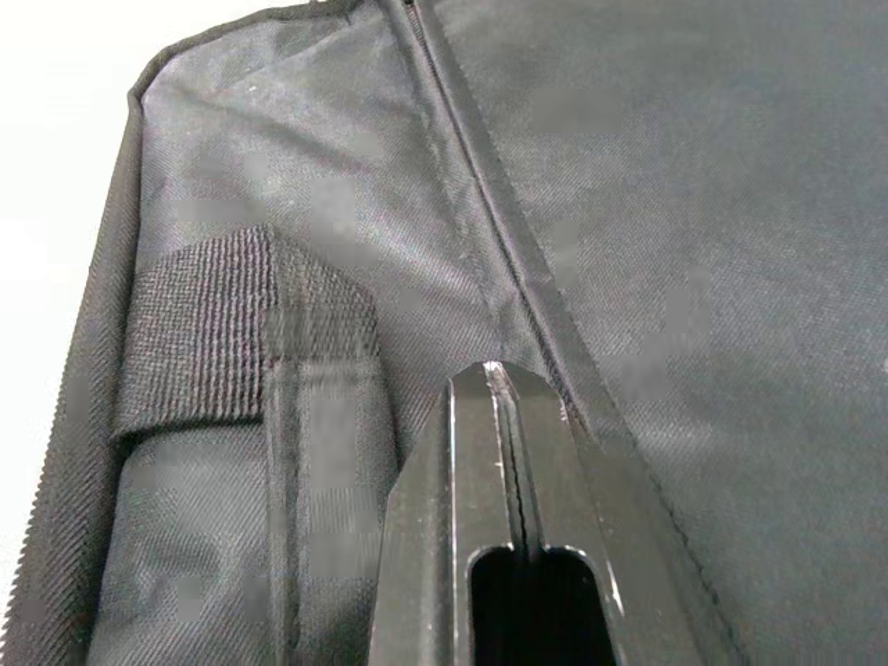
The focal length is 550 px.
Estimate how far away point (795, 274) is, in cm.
10.2
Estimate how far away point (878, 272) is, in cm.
9.9
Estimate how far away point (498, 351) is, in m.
0.10
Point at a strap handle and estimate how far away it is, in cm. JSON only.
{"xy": [251, 361], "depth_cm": 9.8}
